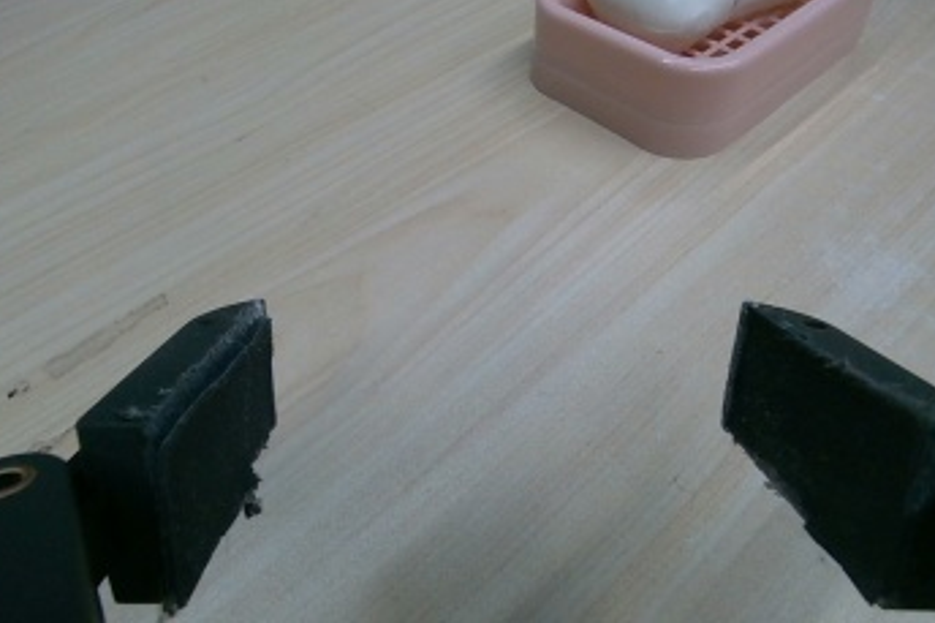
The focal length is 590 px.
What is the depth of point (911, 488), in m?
0.065
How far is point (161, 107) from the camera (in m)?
0.252
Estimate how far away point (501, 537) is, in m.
0.138
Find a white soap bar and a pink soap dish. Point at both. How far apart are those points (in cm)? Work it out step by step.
White soap bar: pixel (667, 4), depth ≈ 19.2 cm
Pink soap dish: pixel (683, 99), depth ≈ 19.2 cm
Offset in the image plane ≈ 3.2 cm
Depth offset = 19.2 - 19.2 = 0.0 cm
Distance = √(offset in the image plane² + depth offset²) = √(3.2² + 0.0²) = 3.2 cm
